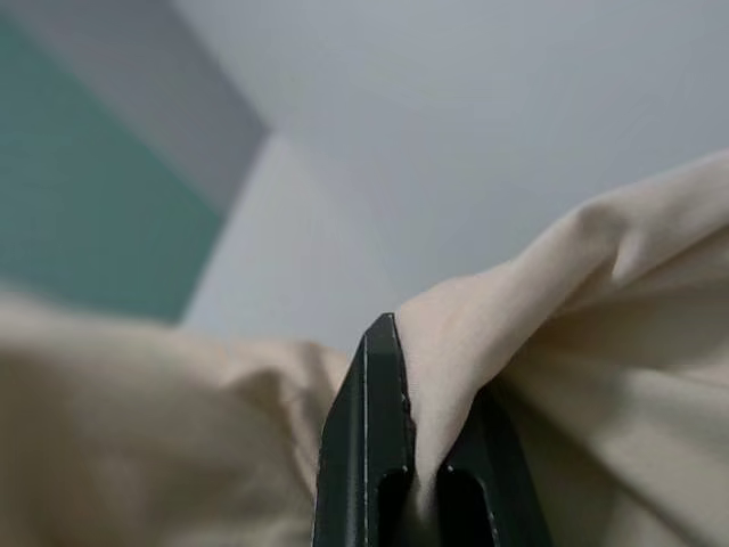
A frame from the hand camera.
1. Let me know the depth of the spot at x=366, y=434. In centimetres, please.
7 centimetres
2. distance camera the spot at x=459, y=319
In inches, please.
3 inches
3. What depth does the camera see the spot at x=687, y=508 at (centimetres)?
7 centimetres
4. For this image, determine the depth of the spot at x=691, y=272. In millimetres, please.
77 millimetres
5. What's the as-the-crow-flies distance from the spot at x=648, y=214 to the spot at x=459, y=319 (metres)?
0.03 metres
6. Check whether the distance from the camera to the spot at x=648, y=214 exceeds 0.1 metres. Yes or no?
No
